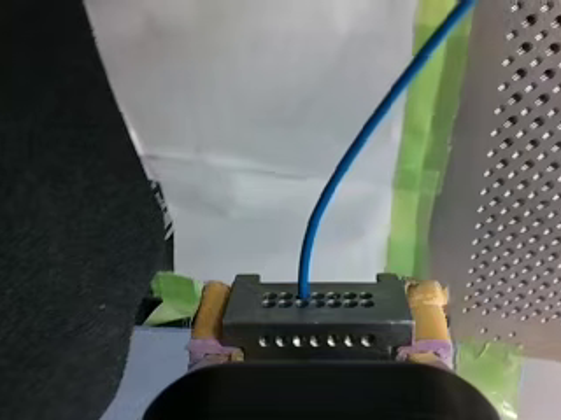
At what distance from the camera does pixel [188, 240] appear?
Pixel [188, 240] sits about 64.4 centimeters away.

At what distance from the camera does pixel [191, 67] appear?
Pixel [191, 67] sits about 49.1 centimeters away.

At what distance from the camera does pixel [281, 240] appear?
Pixel [281, 240] sits about 58.3 centimeters away.

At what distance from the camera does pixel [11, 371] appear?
Pixel [11, 371] sits about 43.7 centimeters away.

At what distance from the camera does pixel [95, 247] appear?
Pixel [95, 247] sits about 53.9 centimeters away.

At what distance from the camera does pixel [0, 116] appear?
Pixel [0, 116] sits about 45.9 centimeters away.

